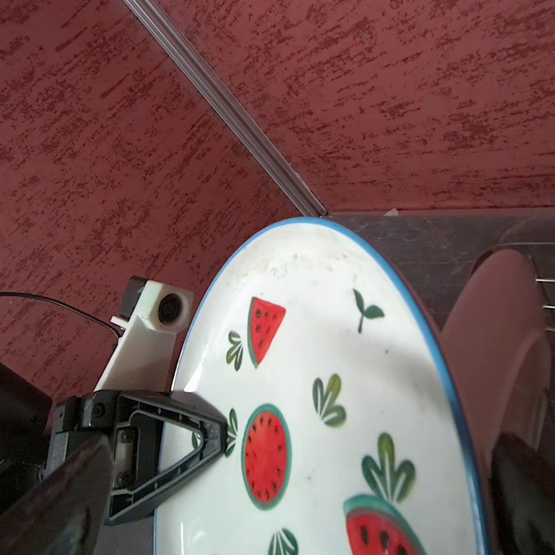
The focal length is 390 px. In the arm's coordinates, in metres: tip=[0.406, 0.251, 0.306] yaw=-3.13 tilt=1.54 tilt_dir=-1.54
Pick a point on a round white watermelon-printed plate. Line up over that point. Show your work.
Round white watermelon-printed plate: at (342, 496)
Spot straight below the gripper: (395, 545)
Error right in the picture ≈ -0.017 m
Error up in the picture ≈ 0.019 m
Picture right, in the arm's axes = (cos(yaw), sin(yaw)) = (cos(-3.13), sin(-3.13)) = (-1.000, -0.012)
Picture up, in the arm's axes = (-sin(yaw), cos(yaw)) = (0.012, -1.000)
Move = error right × picture right + error up × picture up = -0.017 × (-1.000, -0.012) + 0.019 × (0.012, -1.000) = (0.017, -0.019) m
New position = tip + move = (0.406, 0.251) + (0.017, -0.019) = (0.423, 0.232) m
Length of the move = √(0.017² + (-0.019)²) = 0.025 m
Lined up before the move (within 0.02 m)? 0.025 ≥ 0.02, so no
